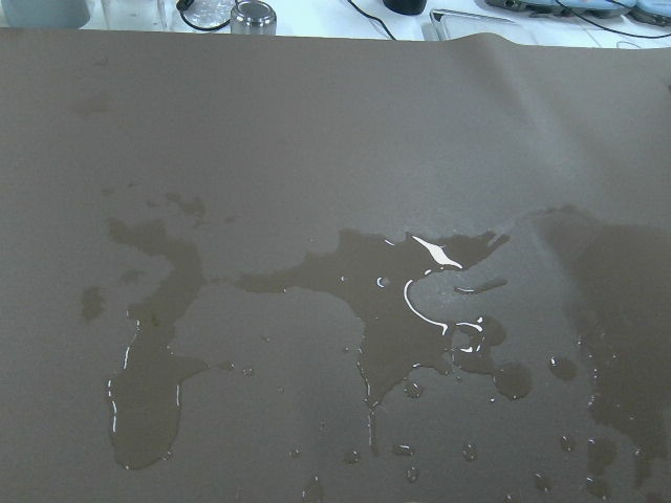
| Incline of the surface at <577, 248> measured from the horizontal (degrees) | 0 |
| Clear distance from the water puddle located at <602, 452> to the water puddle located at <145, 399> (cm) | 21.4 |
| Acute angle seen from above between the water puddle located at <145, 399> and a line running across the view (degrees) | 75 |
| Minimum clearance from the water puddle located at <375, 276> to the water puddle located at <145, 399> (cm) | 1.9 |
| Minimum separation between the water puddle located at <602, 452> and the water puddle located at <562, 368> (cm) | 3.5 |
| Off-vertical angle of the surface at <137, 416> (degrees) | 89 |
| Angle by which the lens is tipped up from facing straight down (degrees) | 39 |
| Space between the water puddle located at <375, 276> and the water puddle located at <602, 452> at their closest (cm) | 4.0 |
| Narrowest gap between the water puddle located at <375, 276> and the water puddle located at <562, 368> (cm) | 1.6 |
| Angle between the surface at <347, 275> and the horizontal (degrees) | 0 |
